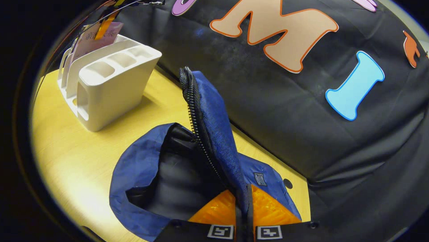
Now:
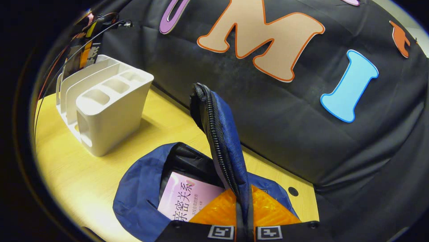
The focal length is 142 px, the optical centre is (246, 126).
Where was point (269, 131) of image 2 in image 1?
[270, 120]
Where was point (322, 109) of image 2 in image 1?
[326, 104]
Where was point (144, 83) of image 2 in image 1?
[151, 59]
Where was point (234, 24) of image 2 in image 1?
[250, 12]
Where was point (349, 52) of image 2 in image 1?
[359, 53]
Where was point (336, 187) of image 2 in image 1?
[329, 184]
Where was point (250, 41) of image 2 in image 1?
[263, 29]
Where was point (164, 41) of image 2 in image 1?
[175, 22]
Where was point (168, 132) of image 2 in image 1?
[168, 111]
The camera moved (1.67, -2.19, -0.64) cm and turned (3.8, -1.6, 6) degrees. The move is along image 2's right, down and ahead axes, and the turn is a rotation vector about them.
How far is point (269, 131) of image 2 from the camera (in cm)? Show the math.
Match in image 1: (270, 120)
Lens distortion: small
Without the rotation = (270, 120) rotated by (-3.8, 1.6, -6) degrees = (274, 127)
Parallax in x = 274 - 269 = 5 px, too small to triangulate
Estimated depth ≈ 51.2 cm
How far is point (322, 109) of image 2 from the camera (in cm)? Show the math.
Match in image 1: (326, 104)
Lens distortion: too large to triangulate
Estimated depth ≈ 44.6 cm
